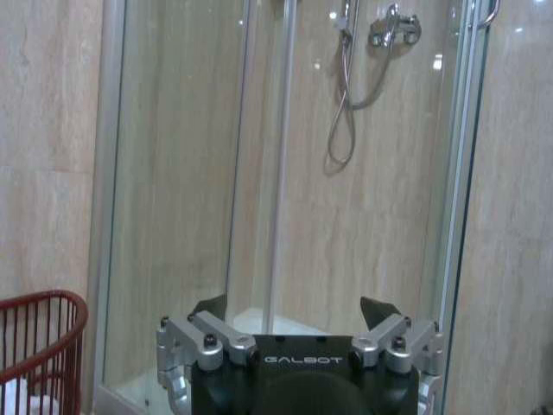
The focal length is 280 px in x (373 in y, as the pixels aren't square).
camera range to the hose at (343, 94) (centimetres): 129.7
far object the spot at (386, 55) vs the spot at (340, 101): spot at (340, 101)
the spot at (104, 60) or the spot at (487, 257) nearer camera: spot at (104, 60)
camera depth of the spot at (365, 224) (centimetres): 123.4
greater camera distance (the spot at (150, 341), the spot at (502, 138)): spot at (502, 138)
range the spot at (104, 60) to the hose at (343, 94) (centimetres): 95.4
